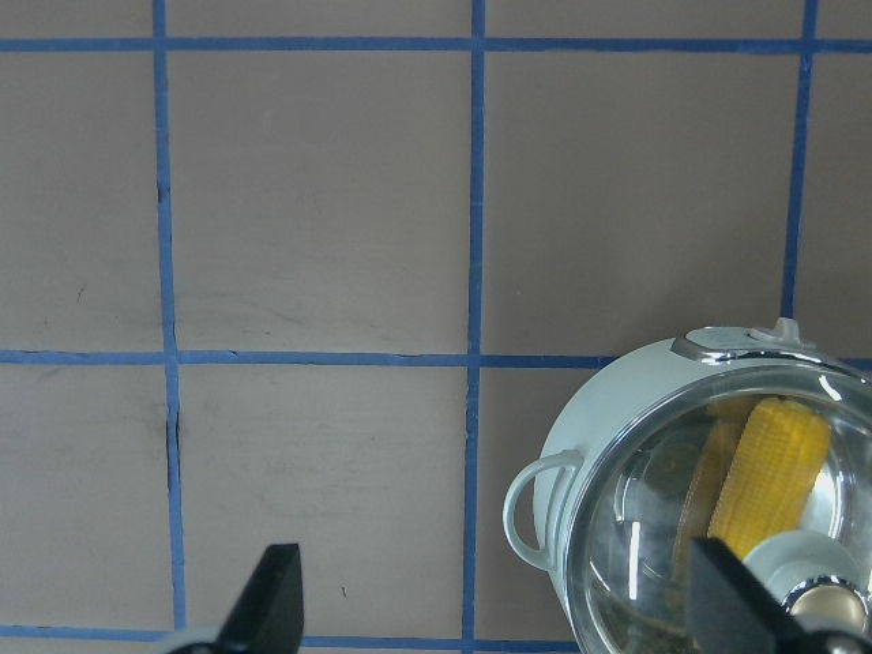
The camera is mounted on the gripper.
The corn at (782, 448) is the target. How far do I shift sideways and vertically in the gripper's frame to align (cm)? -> 20.7 to the right, 4.5 down
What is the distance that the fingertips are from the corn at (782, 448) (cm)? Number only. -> 31.9
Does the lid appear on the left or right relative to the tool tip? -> right
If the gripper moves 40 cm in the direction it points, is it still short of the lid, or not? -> no
